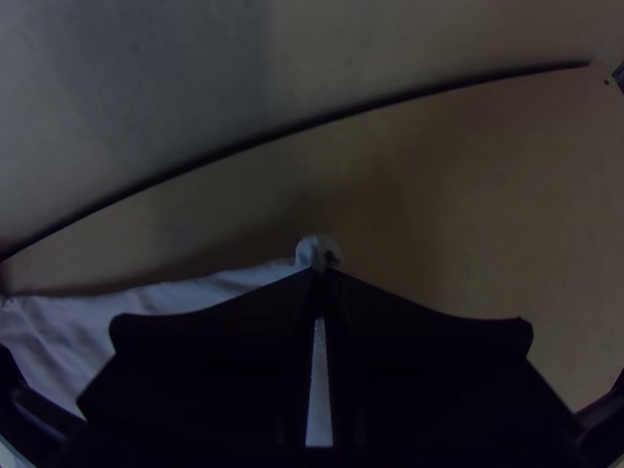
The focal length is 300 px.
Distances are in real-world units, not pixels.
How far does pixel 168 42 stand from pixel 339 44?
0.271 feet

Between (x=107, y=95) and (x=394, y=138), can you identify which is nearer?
(x=107, y=95)

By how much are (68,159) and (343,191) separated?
0.180 m

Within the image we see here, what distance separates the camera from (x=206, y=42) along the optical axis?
0.346ft

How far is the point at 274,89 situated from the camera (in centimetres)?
14.9

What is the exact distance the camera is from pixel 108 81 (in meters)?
0.104

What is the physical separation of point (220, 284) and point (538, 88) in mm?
250

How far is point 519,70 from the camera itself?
16.5 centimetres

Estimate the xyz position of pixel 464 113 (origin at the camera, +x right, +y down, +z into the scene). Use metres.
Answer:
(0.095, -0.072, 0.156)

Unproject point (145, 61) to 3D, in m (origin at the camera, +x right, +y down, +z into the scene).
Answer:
(-0.077, -0.075, 0.102)

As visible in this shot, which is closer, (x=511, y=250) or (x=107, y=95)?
(x=107, y=95)

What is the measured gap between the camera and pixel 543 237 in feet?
0.451

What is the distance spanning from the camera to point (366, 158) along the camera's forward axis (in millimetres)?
161

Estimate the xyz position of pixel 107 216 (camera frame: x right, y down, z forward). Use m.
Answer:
(-0.151, -0.008, 0.182)

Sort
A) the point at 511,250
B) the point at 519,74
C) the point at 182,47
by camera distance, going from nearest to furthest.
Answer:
the point at 182,47 < the point at 511,250 < the point at 519,74

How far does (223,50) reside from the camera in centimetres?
11.3

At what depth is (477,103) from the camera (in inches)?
6.14

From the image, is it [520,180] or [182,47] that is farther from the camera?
[520,180]

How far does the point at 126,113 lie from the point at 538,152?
9.77 inches

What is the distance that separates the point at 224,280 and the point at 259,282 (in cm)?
2.2

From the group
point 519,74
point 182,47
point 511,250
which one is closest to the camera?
point 182,47

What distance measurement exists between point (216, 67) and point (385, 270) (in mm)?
133

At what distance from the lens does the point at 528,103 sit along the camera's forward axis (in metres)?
0.150
